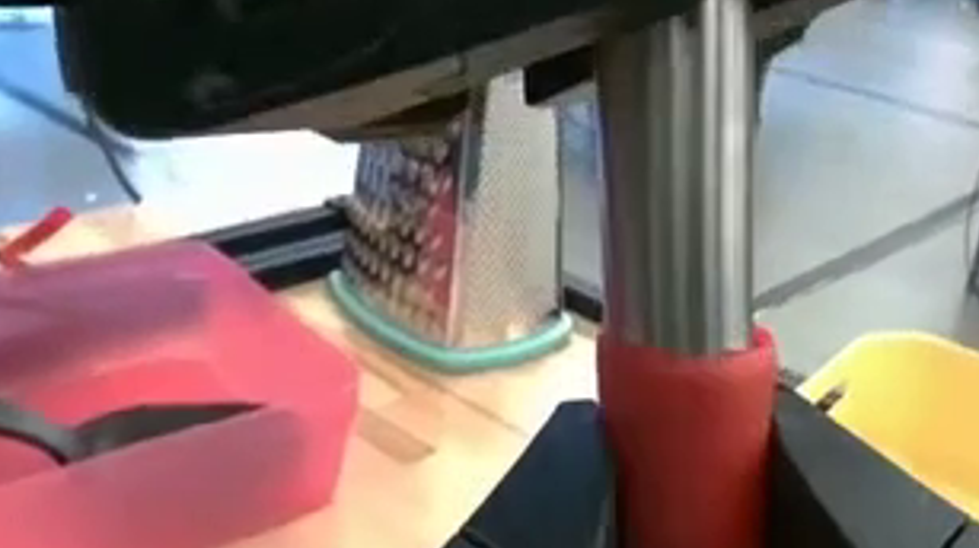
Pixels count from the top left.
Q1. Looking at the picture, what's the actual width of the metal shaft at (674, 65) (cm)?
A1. 1.3cm

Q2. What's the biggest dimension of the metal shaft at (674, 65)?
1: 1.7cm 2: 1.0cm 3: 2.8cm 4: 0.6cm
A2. 3: 2.8cm

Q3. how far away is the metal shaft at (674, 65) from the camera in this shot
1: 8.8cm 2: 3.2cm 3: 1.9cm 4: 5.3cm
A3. 1: 8.8cm

